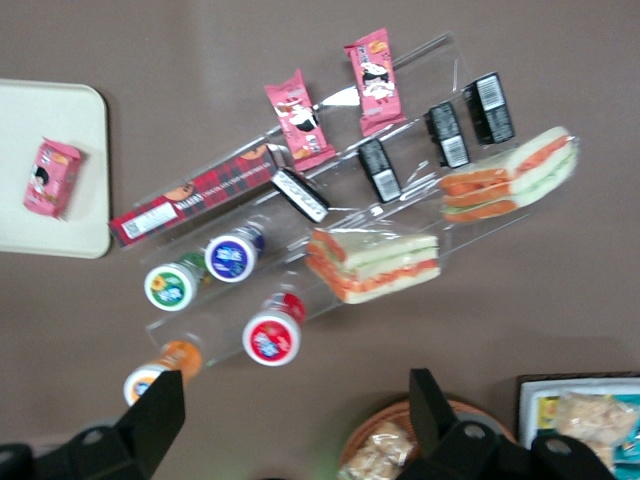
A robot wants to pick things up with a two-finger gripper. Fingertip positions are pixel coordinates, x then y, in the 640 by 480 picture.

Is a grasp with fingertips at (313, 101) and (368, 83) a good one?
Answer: No

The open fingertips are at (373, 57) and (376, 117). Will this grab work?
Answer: No

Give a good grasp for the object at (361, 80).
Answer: [[349, 92], [399, 78]]

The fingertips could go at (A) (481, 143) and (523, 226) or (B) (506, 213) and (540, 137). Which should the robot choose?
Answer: A

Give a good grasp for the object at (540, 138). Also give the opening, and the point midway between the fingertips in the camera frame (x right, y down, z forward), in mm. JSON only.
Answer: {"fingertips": [[503, 139], [546, 206]], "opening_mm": 75, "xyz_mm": [183, -61, 348]}

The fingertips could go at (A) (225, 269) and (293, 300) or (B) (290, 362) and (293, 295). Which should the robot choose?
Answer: B

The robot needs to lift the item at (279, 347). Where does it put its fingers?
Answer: [[242, 313], [309, 342]]

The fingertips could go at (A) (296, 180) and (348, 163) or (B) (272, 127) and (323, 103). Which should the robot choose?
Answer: B

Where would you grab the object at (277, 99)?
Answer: [[278, 134], [323, 113]]

